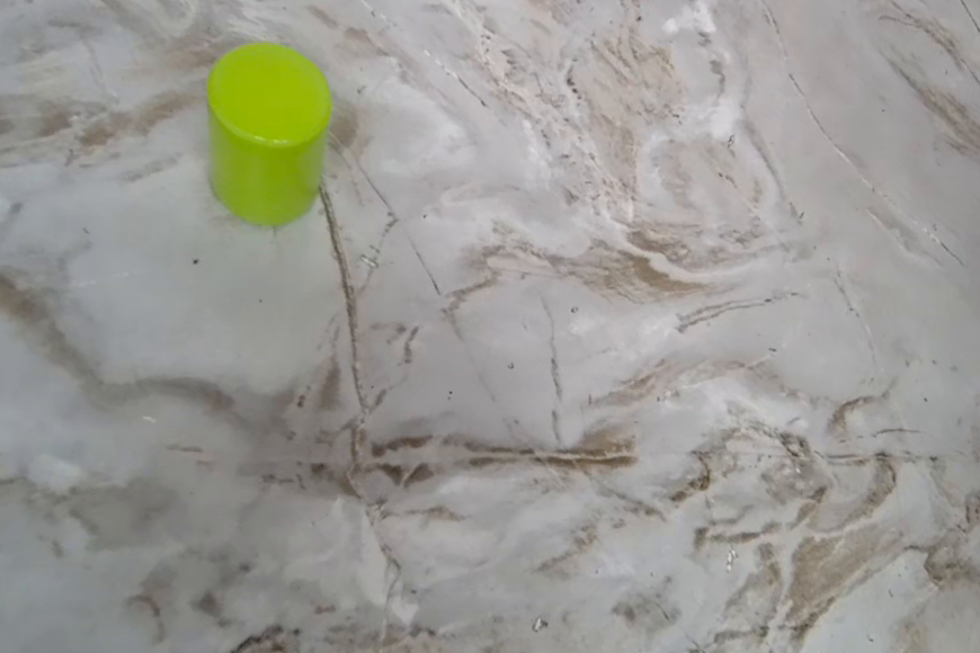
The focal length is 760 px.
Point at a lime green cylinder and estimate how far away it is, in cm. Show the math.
Pixel: (268, 132)
Endpoints: (209, 137), (327, 133)
Apparent size = sqrt((327 - 209)**2 + (137 - 133)**2) = 118 px
Physical size ~ 2.9 cm
Depth = focal length * physical size / apparent size = 760 * 2.9 / 118 = 18.7 cm
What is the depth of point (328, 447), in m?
0.20
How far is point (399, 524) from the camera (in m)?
0.20
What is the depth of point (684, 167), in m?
0.28
